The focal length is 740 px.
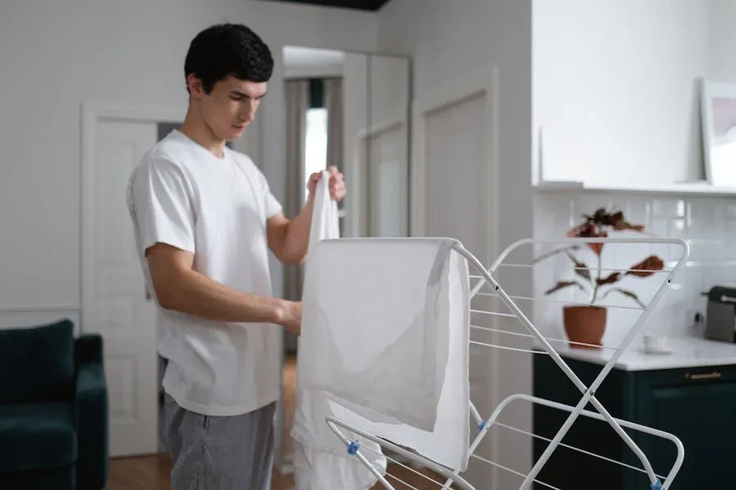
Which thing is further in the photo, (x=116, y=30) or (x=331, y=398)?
(x=116, y=30)

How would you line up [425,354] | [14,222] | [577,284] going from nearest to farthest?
[425,354], [577,284], [14,222]

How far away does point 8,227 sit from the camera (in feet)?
14.1

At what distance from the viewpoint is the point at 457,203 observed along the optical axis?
394 centimetres

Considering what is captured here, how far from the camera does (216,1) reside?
14.9 feet

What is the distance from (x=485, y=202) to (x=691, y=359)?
123 cm

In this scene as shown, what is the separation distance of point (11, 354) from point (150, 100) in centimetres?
167

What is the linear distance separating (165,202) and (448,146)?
2612 millimetres

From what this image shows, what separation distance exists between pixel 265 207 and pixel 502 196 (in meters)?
1.67

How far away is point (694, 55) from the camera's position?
3.51 m

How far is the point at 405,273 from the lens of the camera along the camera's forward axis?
1363 millimetres

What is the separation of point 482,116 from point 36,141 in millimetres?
2595

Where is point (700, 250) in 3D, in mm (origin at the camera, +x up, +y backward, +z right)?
(-26, -3568, 1606)

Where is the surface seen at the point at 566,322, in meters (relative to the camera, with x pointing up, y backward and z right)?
(-0.32, -3.04, 0.82)

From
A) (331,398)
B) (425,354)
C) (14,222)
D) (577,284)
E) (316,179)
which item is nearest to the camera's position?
(425,354)

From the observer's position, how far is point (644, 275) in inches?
128

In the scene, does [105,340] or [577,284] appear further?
[105,340]

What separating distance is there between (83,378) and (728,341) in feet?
10.1

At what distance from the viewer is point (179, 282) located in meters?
1.59

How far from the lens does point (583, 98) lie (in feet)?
10.7

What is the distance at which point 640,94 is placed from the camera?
3385mm

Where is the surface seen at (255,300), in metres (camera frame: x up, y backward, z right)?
(-0.12, -1.61, -0.25)

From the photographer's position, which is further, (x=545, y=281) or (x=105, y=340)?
(x=105, y=340)
